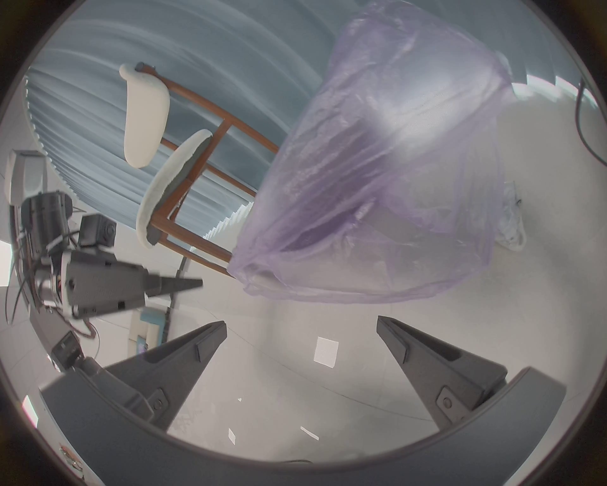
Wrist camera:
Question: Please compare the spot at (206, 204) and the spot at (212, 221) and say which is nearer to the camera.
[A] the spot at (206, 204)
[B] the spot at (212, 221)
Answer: [A]

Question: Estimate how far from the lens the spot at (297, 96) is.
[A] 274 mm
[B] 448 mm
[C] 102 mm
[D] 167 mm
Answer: [B]

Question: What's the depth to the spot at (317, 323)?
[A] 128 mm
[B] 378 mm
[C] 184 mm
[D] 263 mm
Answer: [B]

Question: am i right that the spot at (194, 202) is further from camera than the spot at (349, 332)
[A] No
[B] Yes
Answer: [B]

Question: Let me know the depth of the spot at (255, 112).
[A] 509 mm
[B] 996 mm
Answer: [A]

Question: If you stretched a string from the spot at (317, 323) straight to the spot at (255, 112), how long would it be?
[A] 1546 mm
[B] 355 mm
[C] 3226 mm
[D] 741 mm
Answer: [D]

